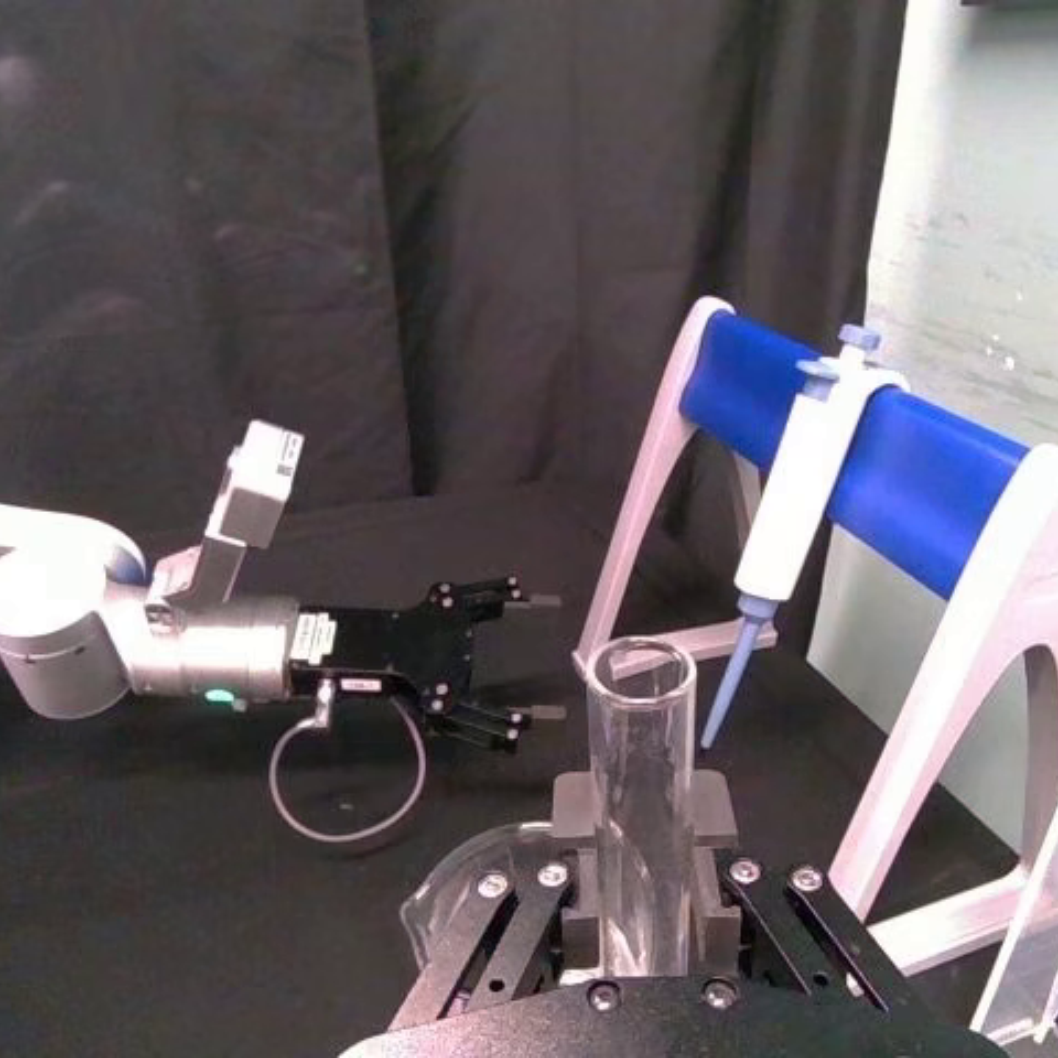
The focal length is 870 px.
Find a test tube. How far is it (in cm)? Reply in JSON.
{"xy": [642, 682], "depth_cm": 13.9}
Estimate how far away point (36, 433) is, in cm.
76.9
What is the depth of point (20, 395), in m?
0.749
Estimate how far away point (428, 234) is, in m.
0.806
